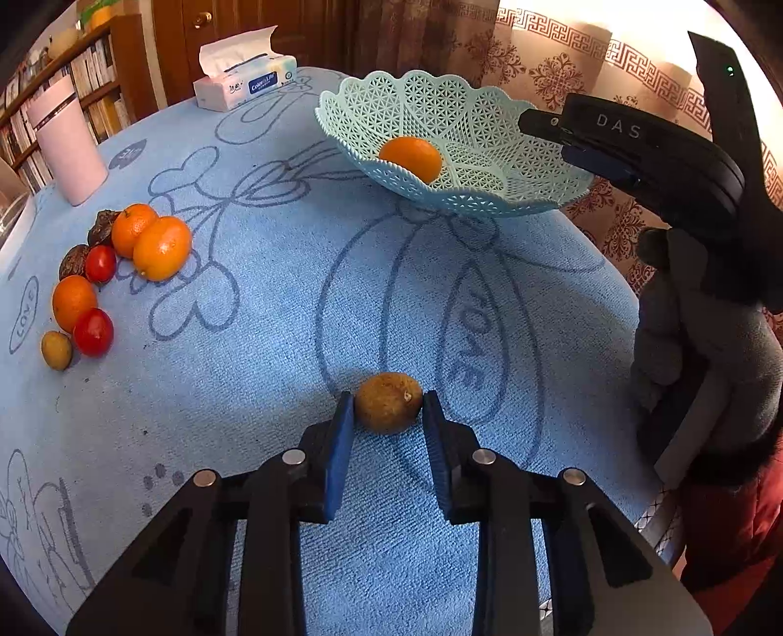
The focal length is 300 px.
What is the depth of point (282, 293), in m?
0.153
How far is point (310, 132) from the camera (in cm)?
23.9
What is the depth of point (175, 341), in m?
0.132
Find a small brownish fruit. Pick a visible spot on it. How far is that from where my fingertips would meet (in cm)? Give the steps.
Where the fingertips would meet: pixel (387, 401), depth: about 13.1 cm
Small brownish fruit: pixel (387, 402), depth: about 11.3 cm
Forward = object depth - fingertip depth = 11.3 - 13.1 = -1.8 cm
Right of the fingertips: about 0.0 cm
Down from the fingertips: about -0.4 cm
Straight-line distance = sqrt(forward^2 + right^2 + down^2) = sqrt((-1.8)^2 + 0.0^2 + (-0.4)^2) = 1.8 cm
